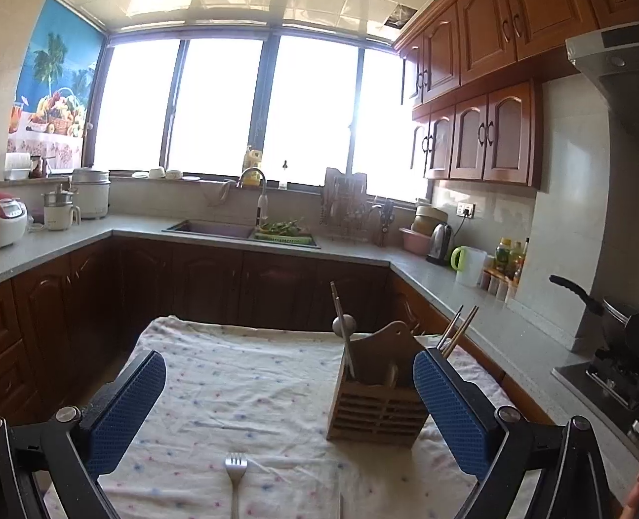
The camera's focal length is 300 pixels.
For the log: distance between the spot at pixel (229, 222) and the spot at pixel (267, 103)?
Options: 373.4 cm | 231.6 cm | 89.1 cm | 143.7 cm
89.1 cm
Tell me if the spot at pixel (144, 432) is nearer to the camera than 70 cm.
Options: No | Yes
Yes
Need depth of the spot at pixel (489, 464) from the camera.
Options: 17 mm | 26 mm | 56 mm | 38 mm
56 mm
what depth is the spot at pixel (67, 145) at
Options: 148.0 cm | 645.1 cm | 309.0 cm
148.0 cm
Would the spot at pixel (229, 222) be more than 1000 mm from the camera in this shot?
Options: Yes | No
Yes
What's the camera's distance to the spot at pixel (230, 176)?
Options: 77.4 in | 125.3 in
77.4 in
